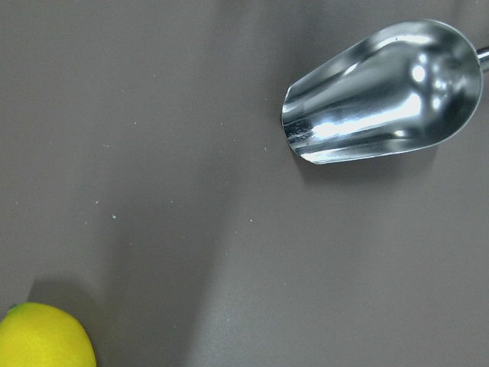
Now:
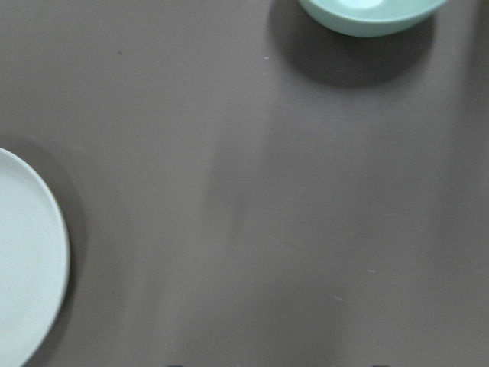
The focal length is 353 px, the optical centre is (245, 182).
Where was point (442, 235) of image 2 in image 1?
[200, 95]
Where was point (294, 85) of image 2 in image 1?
out of view
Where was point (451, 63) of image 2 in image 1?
out of view
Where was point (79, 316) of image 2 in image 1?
out of view
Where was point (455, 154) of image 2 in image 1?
[217, 25]
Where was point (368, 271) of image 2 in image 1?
[137, 124]
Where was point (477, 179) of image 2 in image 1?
[233, 47]
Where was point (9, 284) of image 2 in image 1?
out of view
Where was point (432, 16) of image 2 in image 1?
out of view
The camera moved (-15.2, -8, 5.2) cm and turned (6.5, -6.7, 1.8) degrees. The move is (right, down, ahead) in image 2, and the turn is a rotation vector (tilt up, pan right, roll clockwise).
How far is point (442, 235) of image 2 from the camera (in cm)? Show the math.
Match in image 1: (200, 95)
Lens distortion: small
Corrected for the turn = (200, 95) rotated by (-6.5, 6.7, -1.8) degrees = (240, 138)
Parallax in x = 240 - 442 = -202 px
Pixels from centre = 240 - 245 = -5 px
Depth = (focal length * move right - pixels from centre * move ahead) / parallax = (353 * (-15.2) - (-5) * 5.2) / (-202) = (-5365.6 - (-26)) / (-202) = -5339.6 / (-202) = 26.4 cm
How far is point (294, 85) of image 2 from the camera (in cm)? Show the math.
Match in image 1: out of view, so can't triangulate
Estimated depth ~ 29.3 cm
